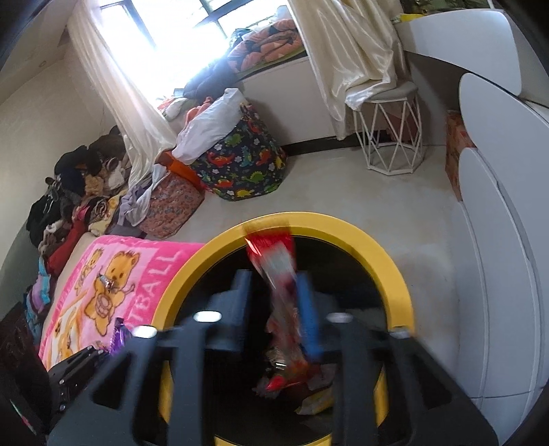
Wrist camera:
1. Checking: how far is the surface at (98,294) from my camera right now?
0.359 m.
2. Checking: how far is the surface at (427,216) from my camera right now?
0.697 m.
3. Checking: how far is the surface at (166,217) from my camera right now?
1.348 m.
